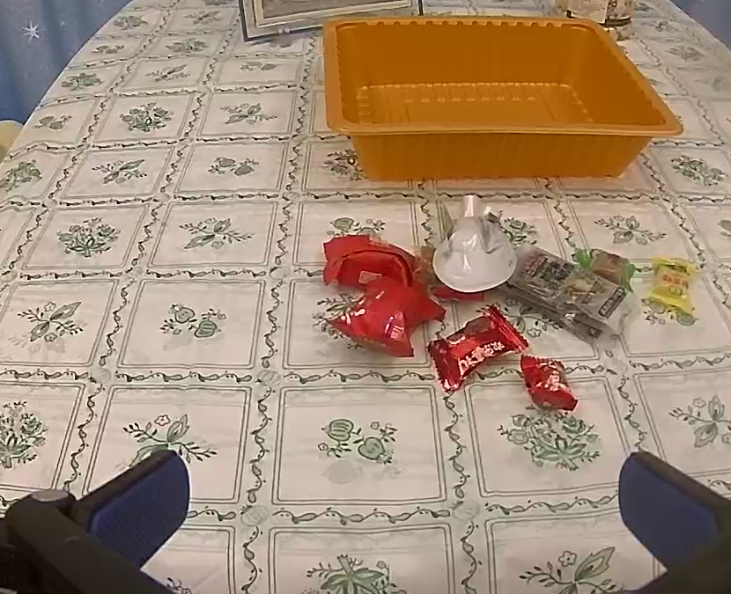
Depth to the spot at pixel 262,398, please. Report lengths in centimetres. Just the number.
35.2
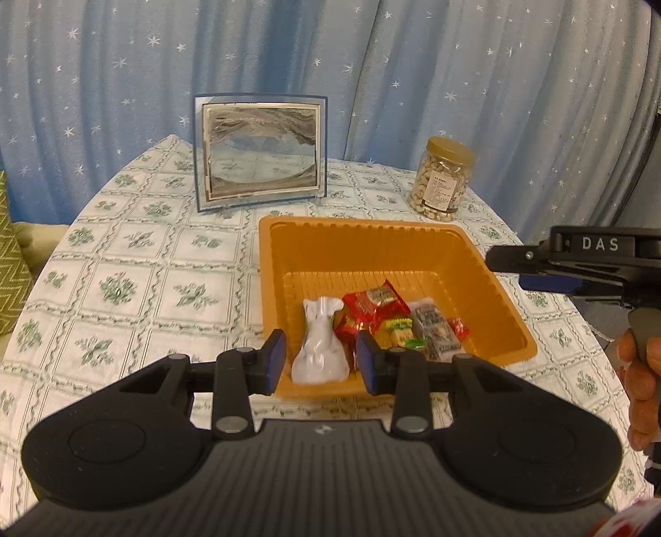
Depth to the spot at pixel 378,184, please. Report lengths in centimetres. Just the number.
62.2
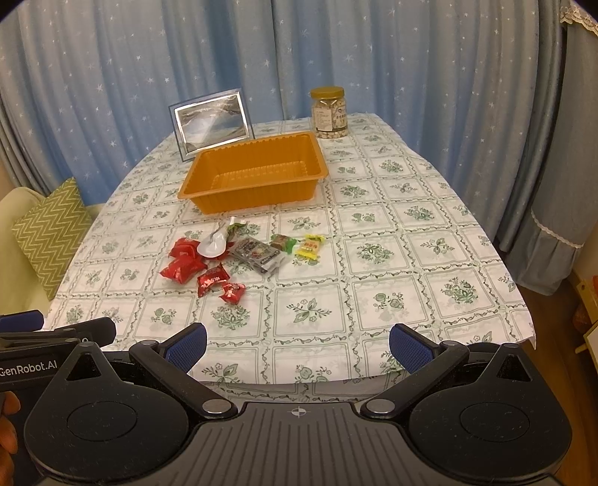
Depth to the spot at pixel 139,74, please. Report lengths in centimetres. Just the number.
74.1
